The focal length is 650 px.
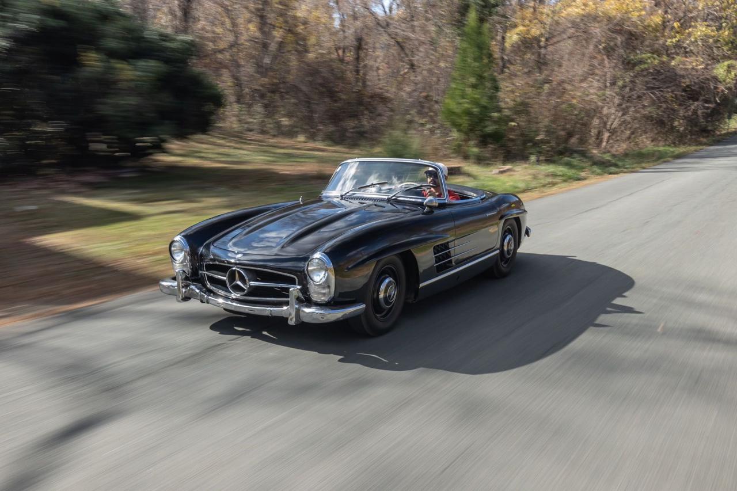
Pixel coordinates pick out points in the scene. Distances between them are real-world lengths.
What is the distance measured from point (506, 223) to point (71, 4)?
406 inches

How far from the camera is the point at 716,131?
124ft

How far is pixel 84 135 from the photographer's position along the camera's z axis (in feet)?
42.9

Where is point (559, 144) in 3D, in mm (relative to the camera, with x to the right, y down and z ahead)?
(6555, -3461, 22219)

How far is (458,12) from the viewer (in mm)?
23094

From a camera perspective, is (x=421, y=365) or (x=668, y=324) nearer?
(x=421, y=365)

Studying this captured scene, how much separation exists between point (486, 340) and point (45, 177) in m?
10.9

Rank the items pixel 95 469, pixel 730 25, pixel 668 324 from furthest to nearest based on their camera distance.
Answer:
pixel 730 25
pixel 668 324
pixel 95 469

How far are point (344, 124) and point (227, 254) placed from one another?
19.8 m

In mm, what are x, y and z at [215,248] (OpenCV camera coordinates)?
(-1229, 23, 5184)

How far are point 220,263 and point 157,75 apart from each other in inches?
371

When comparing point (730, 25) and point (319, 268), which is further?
point (730, 25)

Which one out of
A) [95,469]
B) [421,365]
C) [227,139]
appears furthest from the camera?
[227,139]

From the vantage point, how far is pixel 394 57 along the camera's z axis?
2678 centimetres

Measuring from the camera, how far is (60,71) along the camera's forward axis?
12602 millimetres

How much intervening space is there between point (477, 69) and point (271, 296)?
16556mm

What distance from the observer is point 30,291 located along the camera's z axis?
674 cm

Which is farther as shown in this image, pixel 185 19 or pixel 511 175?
pixel 185 19

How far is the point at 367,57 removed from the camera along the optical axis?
26.7m

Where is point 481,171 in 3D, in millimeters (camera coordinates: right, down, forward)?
(3323, -2181, 19000)

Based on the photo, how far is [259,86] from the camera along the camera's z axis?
24.3 m

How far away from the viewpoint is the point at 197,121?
1408 centimetres

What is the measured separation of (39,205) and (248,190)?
4.07 metres
